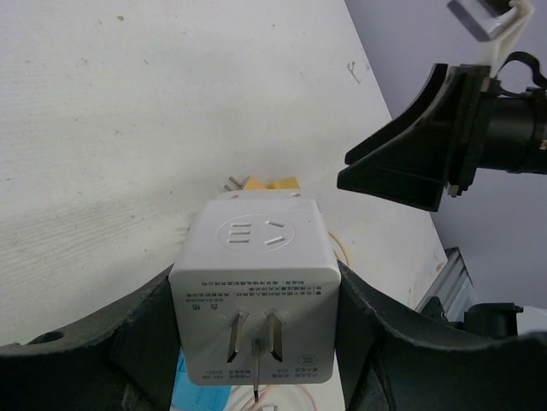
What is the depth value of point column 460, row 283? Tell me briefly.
Around 28.2in.
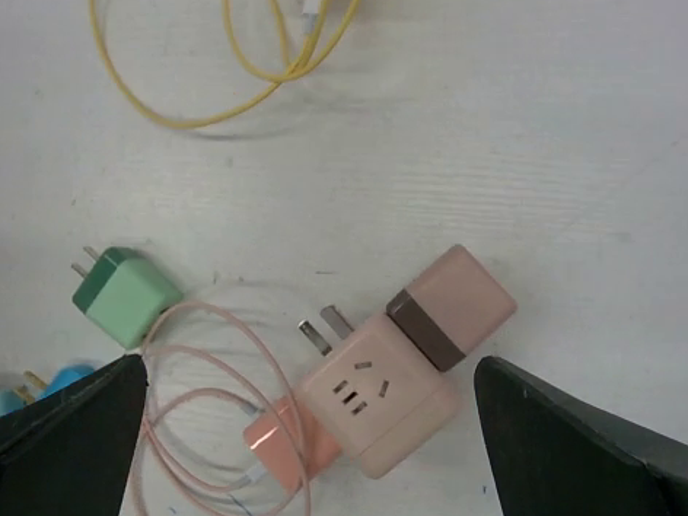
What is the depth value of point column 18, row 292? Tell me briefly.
Around 13.5in.
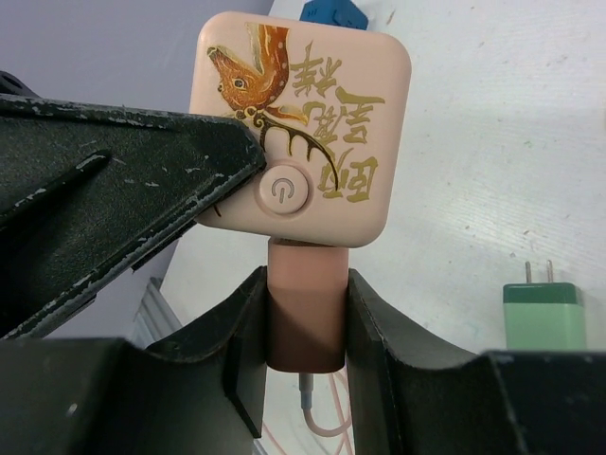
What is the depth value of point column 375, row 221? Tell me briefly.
Around 3.8in.
